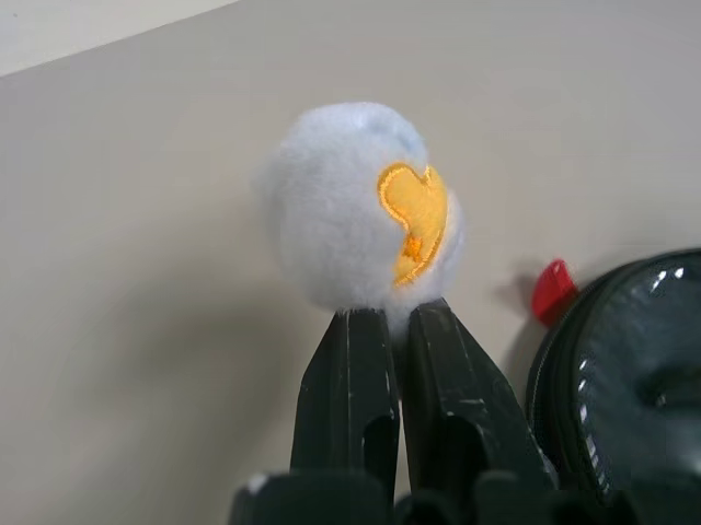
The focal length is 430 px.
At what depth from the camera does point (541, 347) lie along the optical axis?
172mm

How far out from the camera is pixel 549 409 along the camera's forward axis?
15.2cm

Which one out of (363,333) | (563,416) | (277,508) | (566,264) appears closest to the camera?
(277,508)

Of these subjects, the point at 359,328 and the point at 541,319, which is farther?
the point at 541,319

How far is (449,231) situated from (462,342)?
0.088 ft

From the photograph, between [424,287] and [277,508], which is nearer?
[277,508]

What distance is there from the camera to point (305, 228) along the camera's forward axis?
0.08 m

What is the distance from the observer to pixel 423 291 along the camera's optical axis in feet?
0.28

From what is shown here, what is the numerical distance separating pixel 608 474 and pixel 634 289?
7.8cm

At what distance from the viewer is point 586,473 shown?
0.13 m

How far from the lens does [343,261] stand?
0.08 m

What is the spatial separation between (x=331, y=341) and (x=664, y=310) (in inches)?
6.51

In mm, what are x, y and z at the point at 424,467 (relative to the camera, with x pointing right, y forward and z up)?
(12, 67, -32)

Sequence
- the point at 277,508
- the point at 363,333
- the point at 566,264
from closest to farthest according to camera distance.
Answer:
the point at 277,508 < the point at 363,333 < the point at 566,264

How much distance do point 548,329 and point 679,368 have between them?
4.8cm

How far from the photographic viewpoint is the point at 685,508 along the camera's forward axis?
0.158 ft

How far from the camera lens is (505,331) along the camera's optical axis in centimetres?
17.9

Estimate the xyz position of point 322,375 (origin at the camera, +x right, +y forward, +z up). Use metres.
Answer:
(-0.004, 0.069, -0.018)

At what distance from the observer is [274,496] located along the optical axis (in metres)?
0.05

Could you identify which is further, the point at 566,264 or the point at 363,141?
the point at 566,264

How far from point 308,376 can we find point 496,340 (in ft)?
0.42

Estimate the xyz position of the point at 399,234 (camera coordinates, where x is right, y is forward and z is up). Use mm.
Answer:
(10, 83, 6)

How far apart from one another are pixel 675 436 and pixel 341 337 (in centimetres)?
14.6
